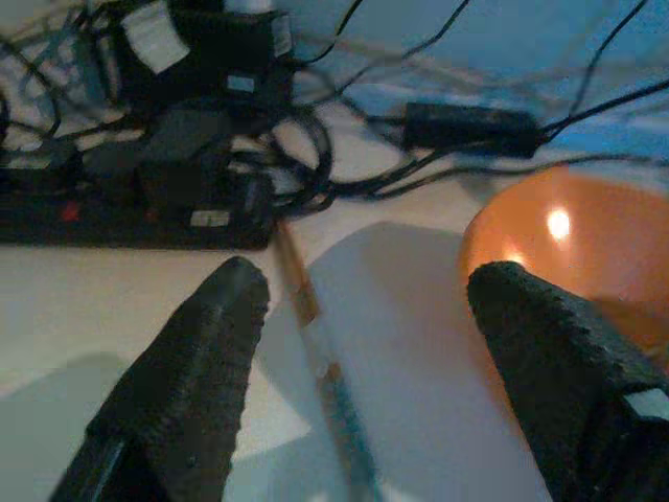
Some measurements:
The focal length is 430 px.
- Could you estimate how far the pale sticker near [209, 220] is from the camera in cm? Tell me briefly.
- 26.3 cm or so.
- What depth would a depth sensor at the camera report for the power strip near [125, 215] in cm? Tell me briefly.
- 26.4 cm, roughly.
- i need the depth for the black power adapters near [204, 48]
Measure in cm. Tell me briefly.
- The depth is 36.5 cm.
